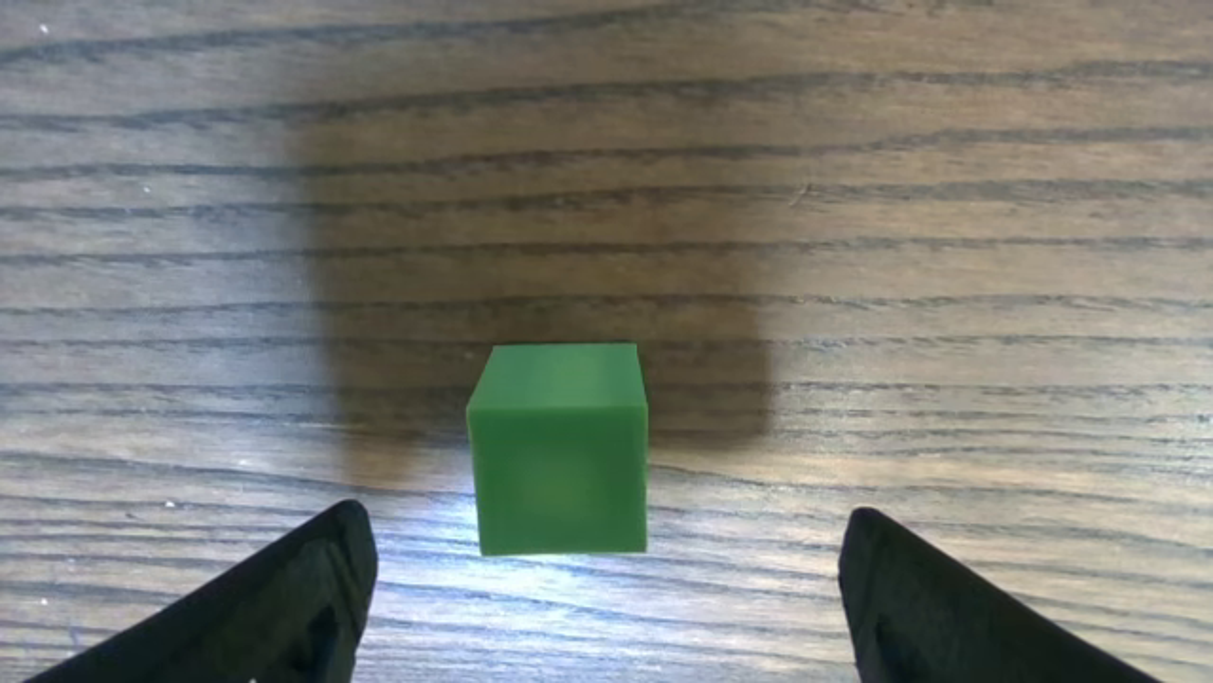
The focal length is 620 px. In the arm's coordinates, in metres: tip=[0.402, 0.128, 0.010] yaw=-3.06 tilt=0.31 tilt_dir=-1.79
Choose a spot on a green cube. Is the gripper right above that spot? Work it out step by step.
Green cube: at (560, 450)
Where the gripper would land: (610, 532)
Gap right in the image ~ -0.008 m
Gap up in the image ~ 0.017 m
Image right, in the arm's axes = (cos(yaw), sin(yaw)) = (cos(-3.06), sin(-3.06)) = (-0.997, -0.082)
Image up, in the arm's axes = (-sin(yaw), cos(yaw)) = (0.082, -0.997)
Move = gap right * image right + gap up * image up = -0.008 * (-0.997, -0.082) + 0.017 * (0.082, -0.997) = (0.009, -0.016) m
New position = tip + move = (0.402, 0.128) + (0.009, -0.016) = (0.411, 0.112) m
Distance to move = sqrt(0.009**2 + (-0.016)**2) = 0.018 m
Lined up (within 0.02 m)? 0.018 < 0.02, so yes
